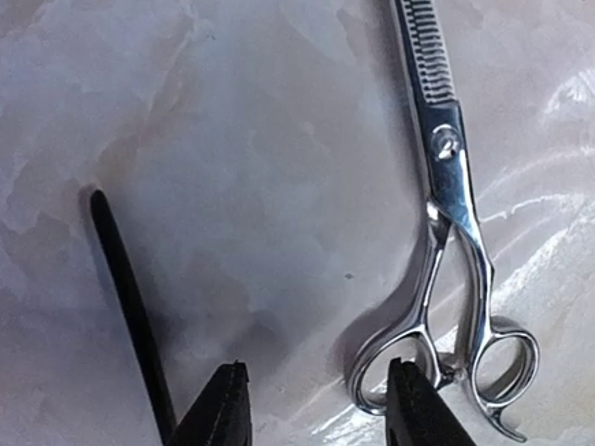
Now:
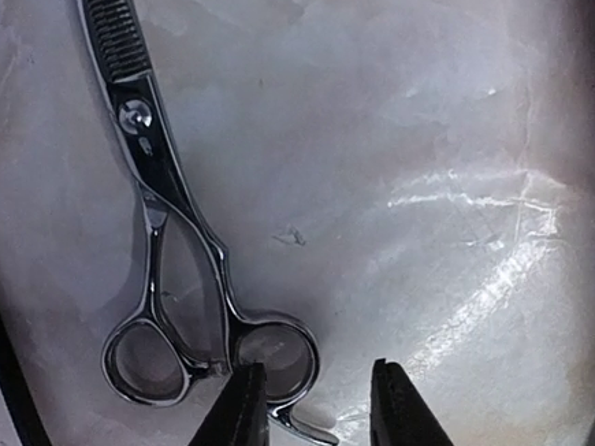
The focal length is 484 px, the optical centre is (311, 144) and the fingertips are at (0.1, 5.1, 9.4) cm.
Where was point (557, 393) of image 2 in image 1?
out of view
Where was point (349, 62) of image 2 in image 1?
[520, 65]
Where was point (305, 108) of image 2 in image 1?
[487, 102]
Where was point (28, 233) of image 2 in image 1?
[194, 219]
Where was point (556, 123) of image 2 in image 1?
out of view
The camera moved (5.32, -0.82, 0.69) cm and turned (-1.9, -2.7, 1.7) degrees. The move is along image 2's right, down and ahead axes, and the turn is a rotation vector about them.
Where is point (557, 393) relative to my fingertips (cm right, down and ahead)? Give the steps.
Match in image 1: out of view, so can't triangulate
Estimated depth ≈ 11.9 cm
Right of the camera ≈ 7.4 cm
Down from the camera ≈ 7.5 cm
Offset = (right, down, depth) − fingertips = (7.4, 7.5, 11.9) − (0.1, 5.1, 9.4) = (7.3, 2.4, 2.5) cm
Between the fingers? no
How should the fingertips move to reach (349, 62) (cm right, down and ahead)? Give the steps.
Match in image 1: (520, 65)
Lens distortion: too large to triangulate
Estimated depth ≈ 11.3 cm
Right of the camera = (x − centre x) × depth / focal length = (349 − 311) × 11.3 / 484 = 0.9 cm
Down from the camera = (y − centre y) × depth / focal length = (62 − 144) × 11.3 / 484 = -1.9 cm
Offset = (right, down, depth) − fingertips = (0.9, -1.9, 11.3) − (0.1, 5.1, 9.4) = (0.8, -7.0, 1.9) cm
Between the fingers? no
